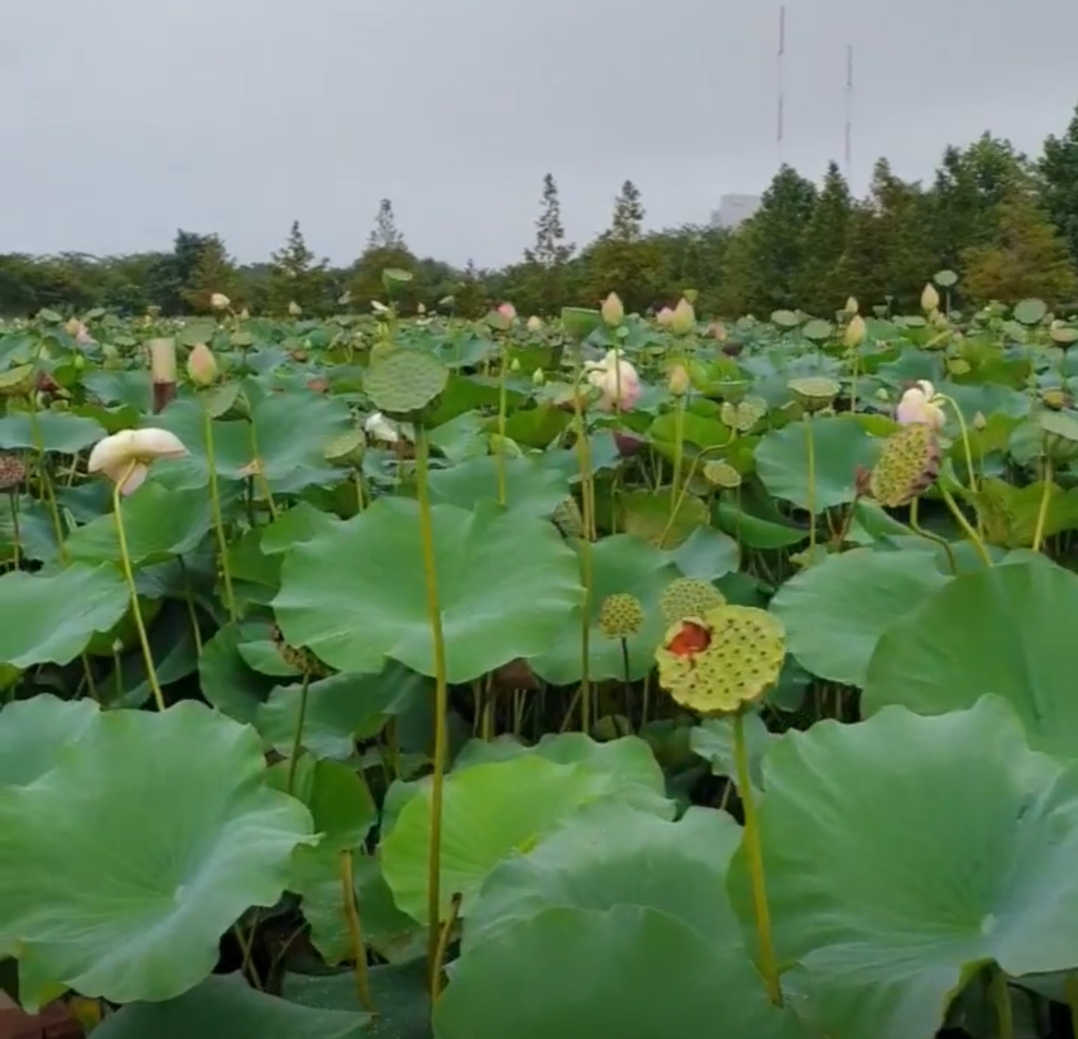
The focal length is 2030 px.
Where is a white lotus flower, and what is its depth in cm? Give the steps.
Location: (134, 455)
Endpoints: (89, 469), (181, 441)
Size in the image = sqrt((181 - 89)^2 + (469 - 441)^2) = 96 px
Physical size: about 14.1 cm
Depth = focal length * physical size / size in the image = 2030 * 14.1 / 96 = 298.2 cm
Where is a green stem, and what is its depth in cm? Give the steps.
Location: (441, 702)
Endpoints: (420, 423), (437, 992)
Size in the image = sqrt((437 - 420)^2 + (992 - 423)^2) = 569 px
Physical size: about 60.7 cm
Depth = focal length * physical size / size in the image = 2030 * 60.7 / 569 = 216.6 cm
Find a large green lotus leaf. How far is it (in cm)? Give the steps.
Location: (391, 599)
Endpoints: (274, 601), (577, 582)
Size in the image = sqrt((577 - 274)^2 + (601 - 582)^2) = 304 px
Physical size: about 38.3 cm
Depth = focal length * physical size / size in the image = 2030 * 38.3 / 304 = 255.8 cm
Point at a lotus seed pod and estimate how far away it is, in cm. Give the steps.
Location: (722, 658)
Endpoints: (658, 681), (785, 634)
Size in the image = sqrt((785 - 658)^2 + (681 - 634)^2) = 135 px
Physical size: about 11.7 cm
Depth = focal length * physical size / size in the image = 2030 * 11.7 / 135 = 175.9 cm
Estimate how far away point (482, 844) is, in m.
2.19
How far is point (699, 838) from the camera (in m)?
2.02
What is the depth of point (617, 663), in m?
2.81
